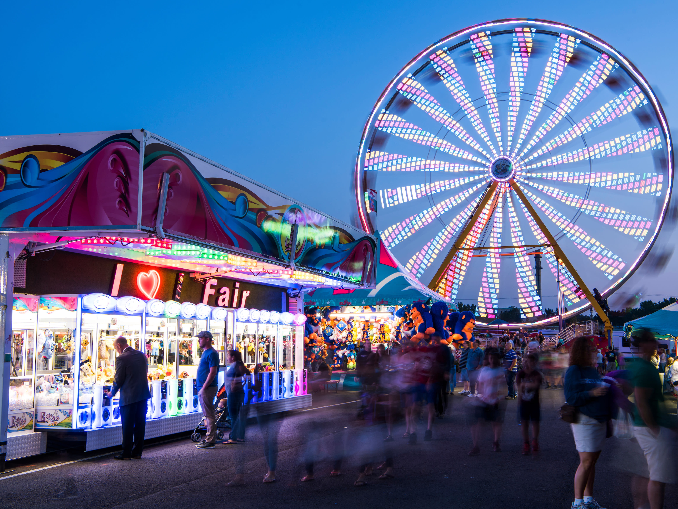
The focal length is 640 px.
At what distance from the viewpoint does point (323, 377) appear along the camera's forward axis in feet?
23.8

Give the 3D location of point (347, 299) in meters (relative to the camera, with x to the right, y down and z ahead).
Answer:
(0.26, 1.33, 18.86)

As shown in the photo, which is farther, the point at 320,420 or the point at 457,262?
the point at 457,262

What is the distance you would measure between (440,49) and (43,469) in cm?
1902

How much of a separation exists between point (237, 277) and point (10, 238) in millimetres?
5731

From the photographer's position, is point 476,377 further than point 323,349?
No

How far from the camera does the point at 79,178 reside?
22.8 feet

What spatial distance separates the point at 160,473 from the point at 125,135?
357 cm

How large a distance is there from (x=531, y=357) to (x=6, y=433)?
617 centimetres

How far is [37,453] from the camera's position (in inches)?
297

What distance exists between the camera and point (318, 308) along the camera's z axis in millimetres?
21014

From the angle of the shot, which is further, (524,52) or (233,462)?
(524,52)

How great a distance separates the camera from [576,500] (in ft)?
16.0

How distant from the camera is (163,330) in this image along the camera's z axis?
1036 centimetres

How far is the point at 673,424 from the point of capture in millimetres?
4136

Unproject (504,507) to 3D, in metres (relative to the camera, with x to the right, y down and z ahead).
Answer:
(1.33, 2.03, 5.16)

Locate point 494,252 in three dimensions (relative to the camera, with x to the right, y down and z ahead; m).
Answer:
(6.24, -0.07, 25.73)

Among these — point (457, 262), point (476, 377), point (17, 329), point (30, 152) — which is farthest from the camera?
point (457, 262)

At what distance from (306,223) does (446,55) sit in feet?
43.8

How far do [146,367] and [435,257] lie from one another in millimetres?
17335

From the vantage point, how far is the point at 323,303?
19323mm

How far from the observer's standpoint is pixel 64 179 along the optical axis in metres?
7.01

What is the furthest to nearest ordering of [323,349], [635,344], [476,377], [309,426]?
[323,349], [476,377], [309,426], [635,344]
